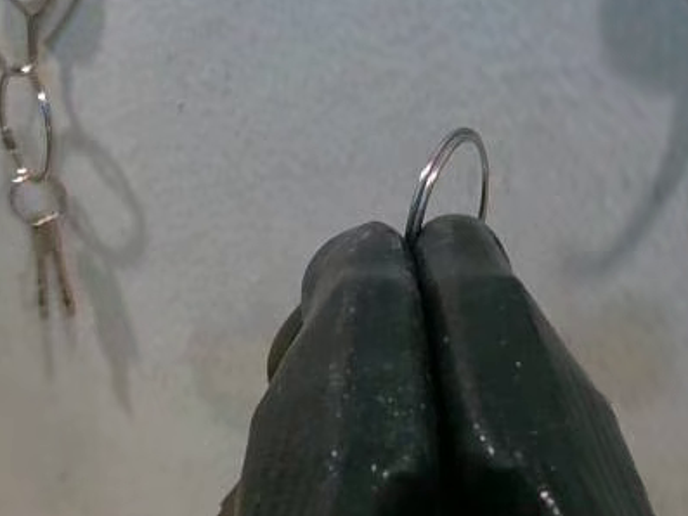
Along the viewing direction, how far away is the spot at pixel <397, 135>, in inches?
6.4 inches.
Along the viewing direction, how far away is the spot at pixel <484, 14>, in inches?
5.6 inches.
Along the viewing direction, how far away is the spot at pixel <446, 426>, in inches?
2.5 inches.
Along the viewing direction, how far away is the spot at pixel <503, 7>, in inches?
5.5 inches.
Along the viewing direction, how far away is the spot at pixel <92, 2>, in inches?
8.1 inches.
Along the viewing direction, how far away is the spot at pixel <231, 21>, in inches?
7.1 inches.
